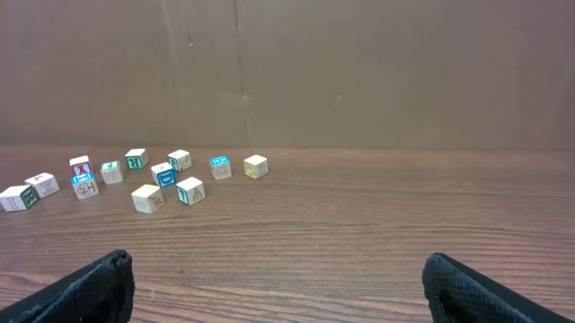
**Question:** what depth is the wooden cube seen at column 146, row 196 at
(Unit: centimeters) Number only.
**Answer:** 42.9

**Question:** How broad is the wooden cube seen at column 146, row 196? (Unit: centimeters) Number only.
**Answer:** 4.1

